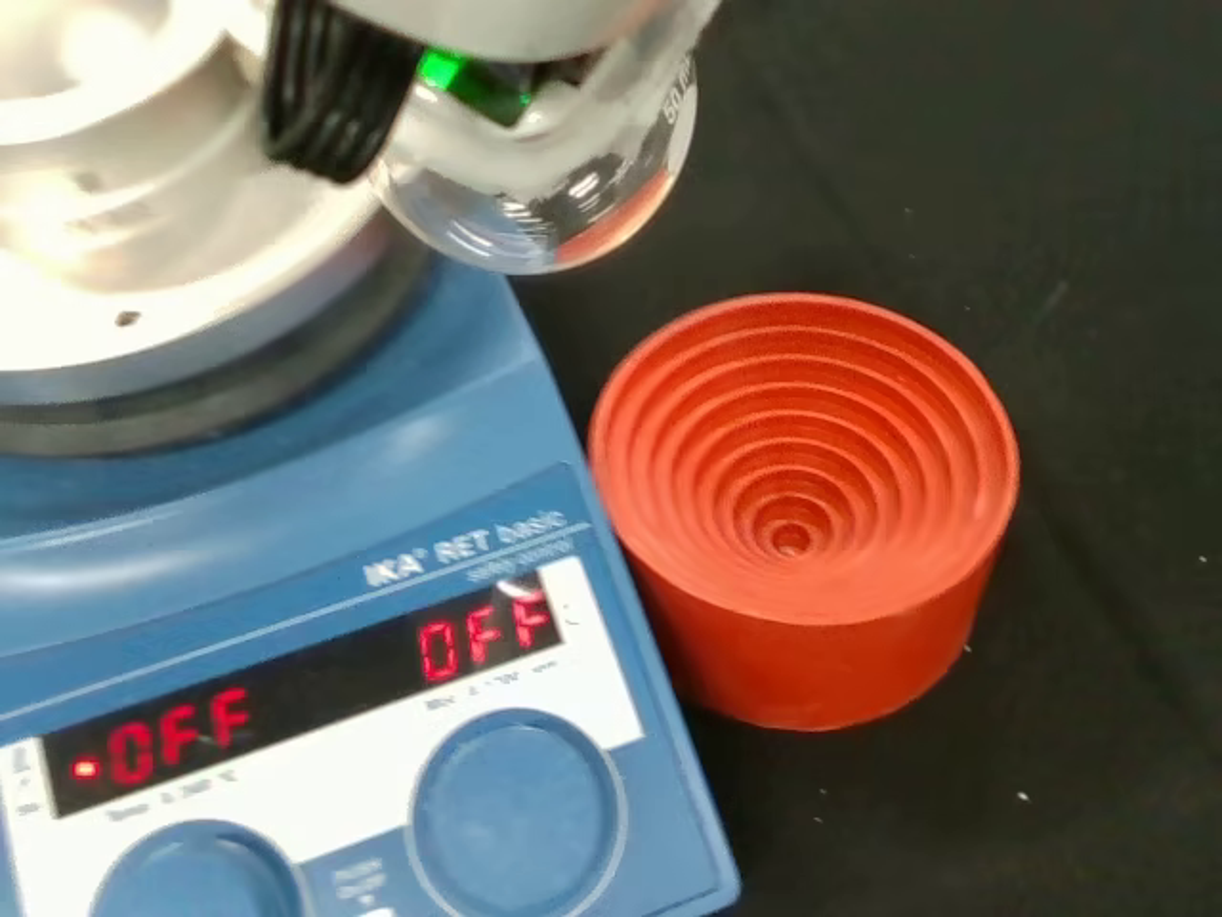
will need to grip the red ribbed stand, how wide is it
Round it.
approximately 9 cm

